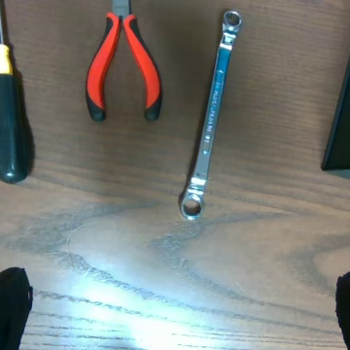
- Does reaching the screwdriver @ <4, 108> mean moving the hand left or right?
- I'm going with left.
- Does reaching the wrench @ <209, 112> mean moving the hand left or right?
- I'm going with right.
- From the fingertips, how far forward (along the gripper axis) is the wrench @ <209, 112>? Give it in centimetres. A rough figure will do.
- Something like 17 centimetres.
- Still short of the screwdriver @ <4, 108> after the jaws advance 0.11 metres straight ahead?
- yep
